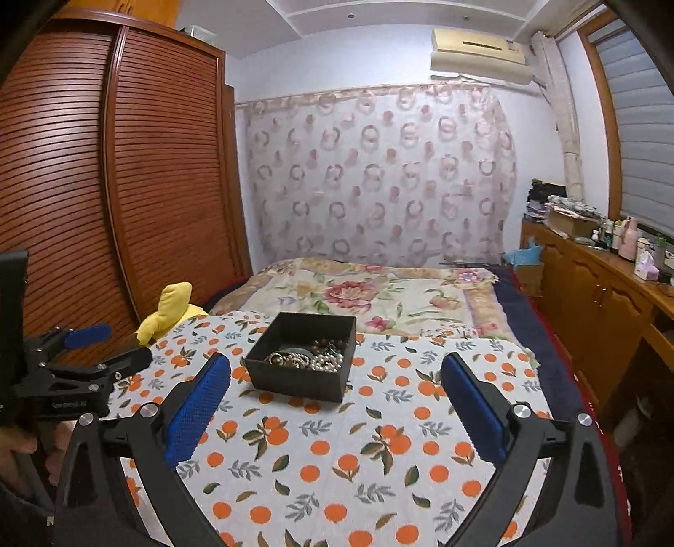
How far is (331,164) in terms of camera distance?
201.1 cm

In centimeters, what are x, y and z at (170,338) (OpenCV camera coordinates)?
(-34.5, 11.4, 45.6)

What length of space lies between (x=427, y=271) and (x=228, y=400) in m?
1.323

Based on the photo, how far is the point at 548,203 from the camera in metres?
1.313

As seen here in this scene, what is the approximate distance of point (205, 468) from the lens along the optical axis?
0.693 ft

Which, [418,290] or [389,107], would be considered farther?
[389,107]

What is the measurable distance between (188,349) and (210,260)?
0.893 meters

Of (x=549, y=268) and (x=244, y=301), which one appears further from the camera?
(x=549, y=268)

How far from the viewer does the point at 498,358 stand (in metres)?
0.345

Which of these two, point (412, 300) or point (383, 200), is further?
point (383, 200)

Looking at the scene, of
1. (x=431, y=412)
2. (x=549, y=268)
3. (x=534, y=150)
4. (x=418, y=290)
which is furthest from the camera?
(x=534, y=150)

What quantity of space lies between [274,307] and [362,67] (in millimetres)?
2054

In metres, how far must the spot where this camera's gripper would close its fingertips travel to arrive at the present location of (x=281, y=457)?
0.197

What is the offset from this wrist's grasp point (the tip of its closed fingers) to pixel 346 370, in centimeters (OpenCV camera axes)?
(1.2, 7.7, 20.0)

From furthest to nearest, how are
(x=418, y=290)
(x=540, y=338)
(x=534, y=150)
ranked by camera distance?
(x=534, y=150) → (x=418, y=290) → (x=540, y=338)

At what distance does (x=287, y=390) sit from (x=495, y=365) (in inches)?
12.29

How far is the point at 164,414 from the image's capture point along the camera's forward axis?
6.4 cm

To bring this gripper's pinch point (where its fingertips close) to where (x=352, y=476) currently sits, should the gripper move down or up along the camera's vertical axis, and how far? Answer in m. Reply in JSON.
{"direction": "down", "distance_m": 0.160}

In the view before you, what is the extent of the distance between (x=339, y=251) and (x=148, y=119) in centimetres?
184.2

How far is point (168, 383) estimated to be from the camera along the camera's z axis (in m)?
0.336

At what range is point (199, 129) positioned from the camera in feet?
3.239

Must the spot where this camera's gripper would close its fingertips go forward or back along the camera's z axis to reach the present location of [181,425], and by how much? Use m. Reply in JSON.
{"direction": "back", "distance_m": 0.064}

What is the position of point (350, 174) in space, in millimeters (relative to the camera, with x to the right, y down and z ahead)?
(119, -905, 2016)

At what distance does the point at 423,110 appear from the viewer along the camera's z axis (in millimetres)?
1649

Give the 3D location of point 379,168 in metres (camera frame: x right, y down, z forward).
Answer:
(0.352, -0.942, 1.941)

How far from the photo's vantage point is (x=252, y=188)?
2.242 metres

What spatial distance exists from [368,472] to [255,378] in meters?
0.192
